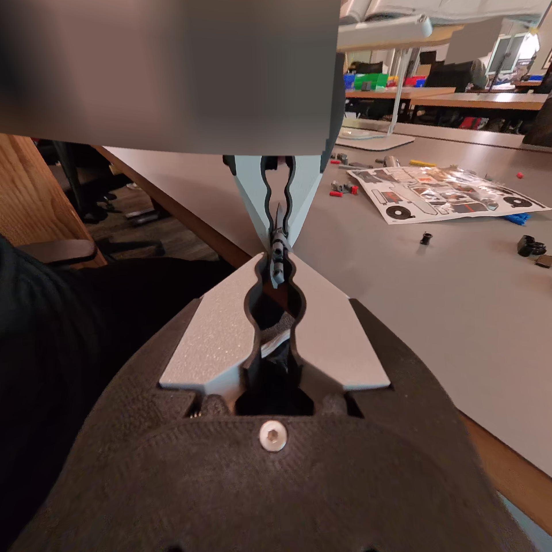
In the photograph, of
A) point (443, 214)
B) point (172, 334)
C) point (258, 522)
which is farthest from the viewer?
point (443, 214)

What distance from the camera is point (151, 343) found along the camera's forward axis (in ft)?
0.244

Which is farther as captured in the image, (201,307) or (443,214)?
(443,214)

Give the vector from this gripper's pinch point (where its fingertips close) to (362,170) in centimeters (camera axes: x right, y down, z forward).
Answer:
(12.5, -13.7, 18.2)

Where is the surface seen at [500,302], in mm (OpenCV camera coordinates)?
(144, 17, 149)

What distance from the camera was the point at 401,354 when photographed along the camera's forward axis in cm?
7.2

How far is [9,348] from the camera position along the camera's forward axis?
0.460ft

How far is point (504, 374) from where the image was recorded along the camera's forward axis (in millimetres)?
113

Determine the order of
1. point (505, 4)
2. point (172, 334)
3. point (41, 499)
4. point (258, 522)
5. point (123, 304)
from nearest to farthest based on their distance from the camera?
point (258, 522)
point (172, 334)
point (41, 499)
point (123, 304)
point (505, 4)

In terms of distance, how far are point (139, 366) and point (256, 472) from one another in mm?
44

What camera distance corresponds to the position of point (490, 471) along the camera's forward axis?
98 mm

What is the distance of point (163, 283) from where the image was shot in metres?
0.357

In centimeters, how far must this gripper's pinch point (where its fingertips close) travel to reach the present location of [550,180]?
41.6

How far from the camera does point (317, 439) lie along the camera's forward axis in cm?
4.9

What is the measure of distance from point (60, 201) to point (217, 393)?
82.1cm

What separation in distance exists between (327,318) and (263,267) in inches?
1.91

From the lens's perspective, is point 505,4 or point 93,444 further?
point 505,4

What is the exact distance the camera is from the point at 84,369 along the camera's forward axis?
0.182m

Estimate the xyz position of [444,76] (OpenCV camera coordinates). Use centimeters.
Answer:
(196.6, -232.7, 269.5)

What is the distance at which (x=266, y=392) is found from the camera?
27.6 cm

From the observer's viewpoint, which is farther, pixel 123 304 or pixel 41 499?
pixel 123 304

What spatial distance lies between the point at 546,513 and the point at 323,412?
0.112m

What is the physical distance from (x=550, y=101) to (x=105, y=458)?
756mm

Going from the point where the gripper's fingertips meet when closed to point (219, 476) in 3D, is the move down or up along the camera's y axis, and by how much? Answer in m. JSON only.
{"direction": "down", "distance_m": 0.053}

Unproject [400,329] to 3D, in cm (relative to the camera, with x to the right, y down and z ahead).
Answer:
(7.3, 3.1, 13.5)

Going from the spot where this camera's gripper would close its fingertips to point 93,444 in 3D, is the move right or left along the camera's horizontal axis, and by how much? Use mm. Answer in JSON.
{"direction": "left", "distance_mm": 41}

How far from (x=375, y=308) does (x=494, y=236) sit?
15.6 centimetres
